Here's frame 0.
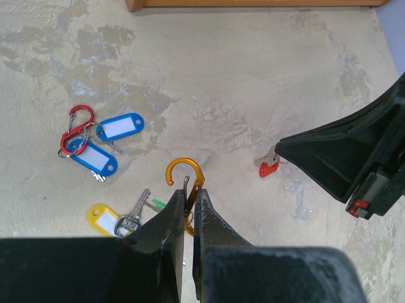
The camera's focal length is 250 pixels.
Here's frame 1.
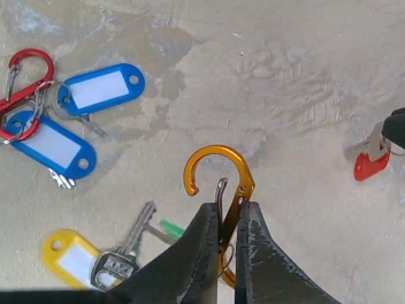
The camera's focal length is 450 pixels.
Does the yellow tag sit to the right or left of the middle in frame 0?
left
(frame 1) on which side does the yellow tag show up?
left
